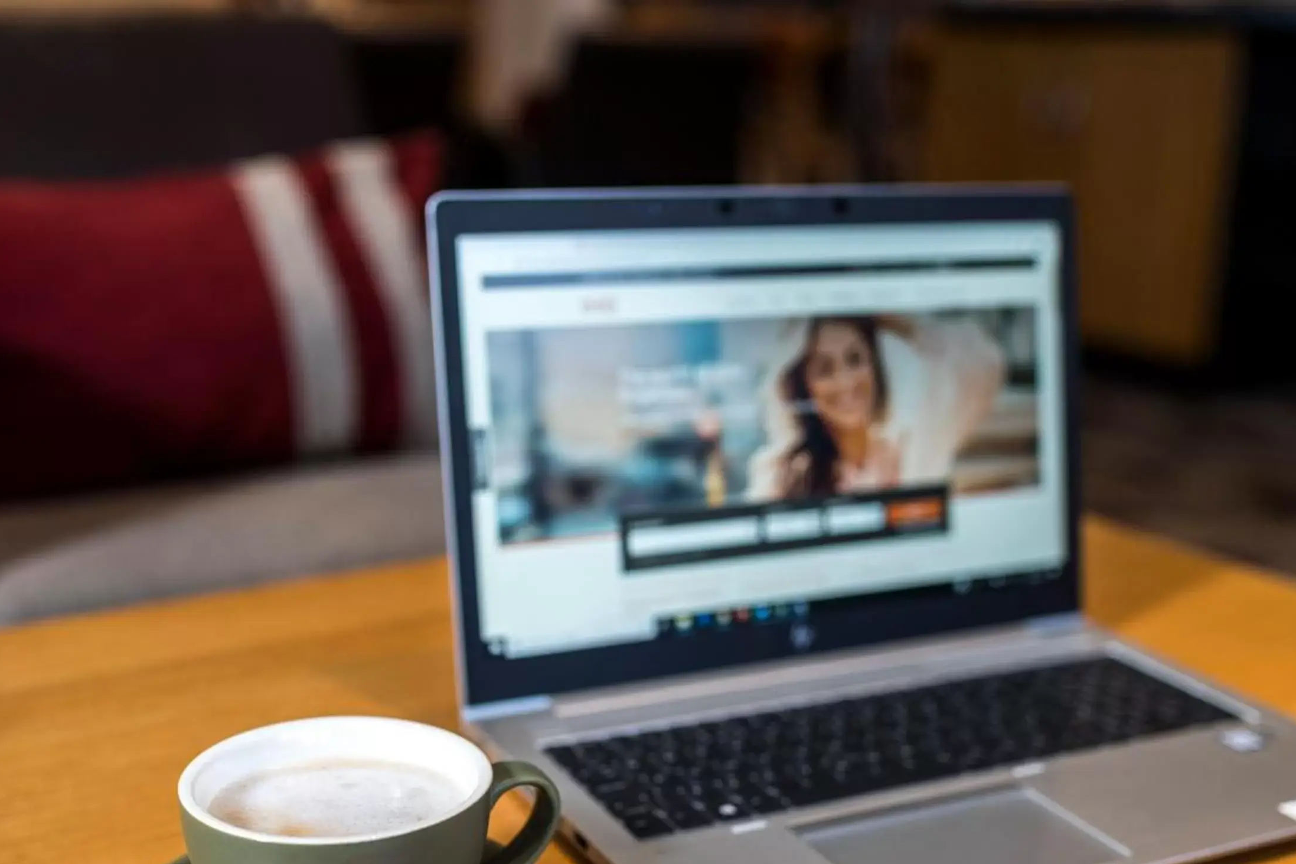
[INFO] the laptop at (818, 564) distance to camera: 118.4 centimetres
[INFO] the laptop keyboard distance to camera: 109.8 centimetres
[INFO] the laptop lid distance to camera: 115.5 centimetres
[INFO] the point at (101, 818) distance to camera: 102.7 centimetres
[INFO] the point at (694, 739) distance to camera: 108.9 centimetres
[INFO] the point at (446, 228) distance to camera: 109.2 centimetres
